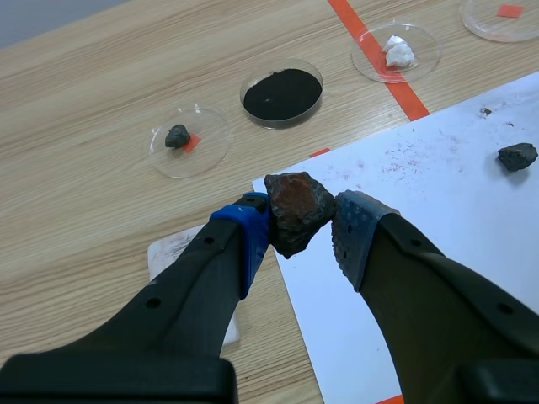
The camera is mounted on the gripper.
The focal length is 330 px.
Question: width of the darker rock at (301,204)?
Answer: 2.5 cm

